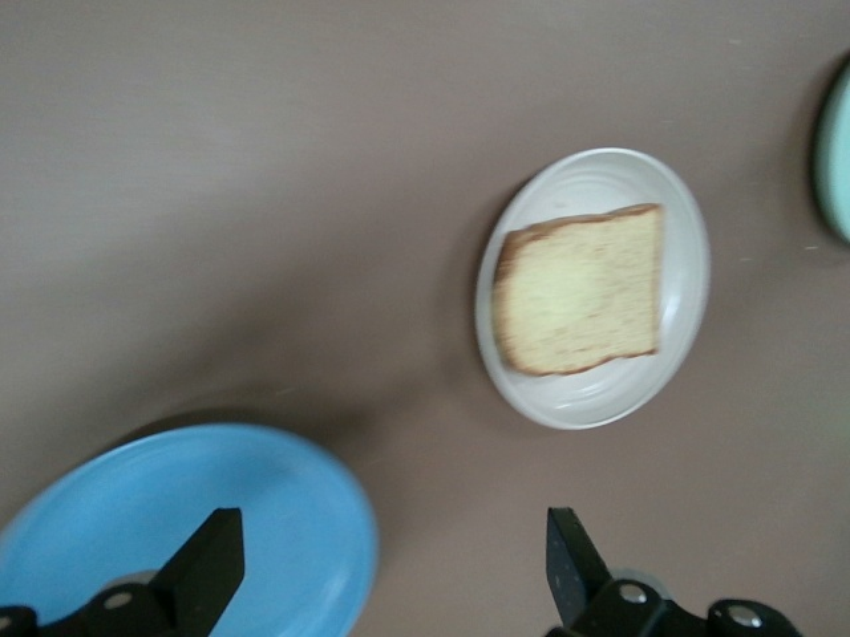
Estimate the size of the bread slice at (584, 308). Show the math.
Actual size ~ 11.0 cm
Edges: (569, 218), (595, 366)
Apparent size = sqrt((595 - 569)**2 + (366 - 218)**2) = 150 px
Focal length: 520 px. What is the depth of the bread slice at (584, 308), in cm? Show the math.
Distance from the camera = focal length * actual size / apparent size = 520 * 11.0 / 150 = 38.1 cm
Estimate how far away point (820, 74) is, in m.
0.442
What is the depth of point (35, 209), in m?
0.250
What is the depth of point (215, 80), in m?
0.269
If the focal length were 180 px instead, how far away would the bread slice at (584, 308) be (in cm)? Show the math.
Distance from the camera = focal length * actual size / apparent size = 180 * 11.0 / 150 = 13.2 cm
